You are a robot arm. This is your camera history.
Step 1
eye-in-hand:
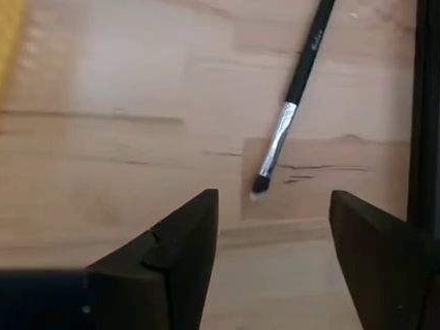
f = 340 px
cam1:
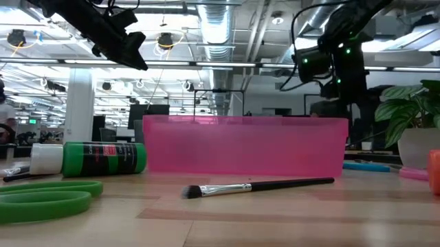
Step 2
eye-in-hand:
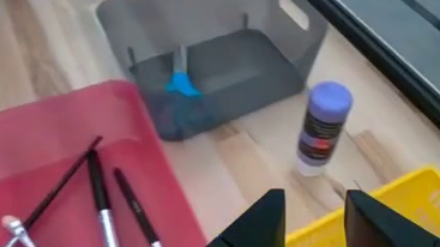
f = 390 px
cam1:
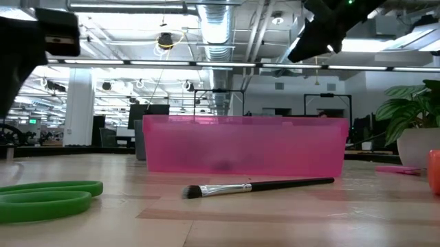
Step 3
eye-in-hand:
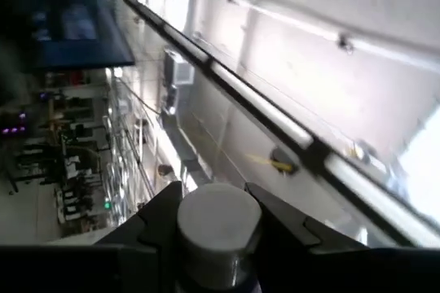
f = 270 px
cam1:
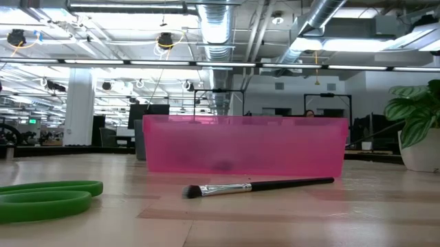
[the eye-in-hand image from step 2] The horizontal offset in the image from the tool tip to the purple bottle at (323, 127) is 0.024 m right.
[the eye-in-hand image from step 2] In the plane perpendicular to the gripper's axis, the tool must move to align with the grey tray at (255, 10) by 0.041 m left and 0.035 m up.
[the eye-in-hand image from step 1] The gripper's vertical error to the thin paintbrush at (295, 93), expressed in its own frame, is 0.019 m up.
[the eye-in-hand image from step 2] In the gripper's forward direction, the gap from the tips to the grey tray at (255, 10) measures 0.402 m.
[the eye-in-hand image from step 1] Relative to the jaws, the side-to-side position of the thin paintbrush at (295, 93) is 0.017 m right.
